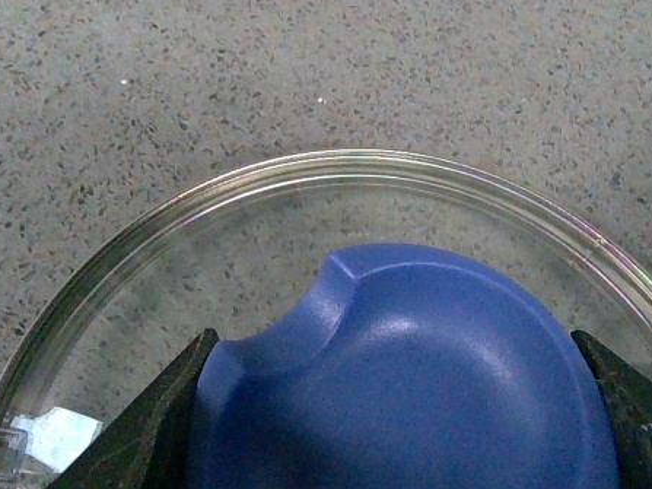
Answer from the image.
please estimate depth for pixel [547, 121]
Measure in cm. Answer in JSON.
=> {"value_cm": 19.7}
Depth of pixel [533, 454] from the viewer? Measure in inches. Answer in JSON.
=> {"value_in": 3.2}
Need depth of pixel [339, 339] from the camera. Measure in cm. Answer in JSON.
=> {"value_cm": 8.9}
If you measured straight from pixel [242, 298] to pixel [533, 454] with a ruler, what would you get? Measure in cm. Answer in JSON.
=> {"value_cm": 9.3}
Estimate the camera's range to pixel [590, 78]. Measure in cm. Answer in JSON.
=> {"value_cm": 20.8}
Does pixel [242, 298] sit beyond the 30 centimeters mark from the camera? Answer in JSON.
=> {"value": false}
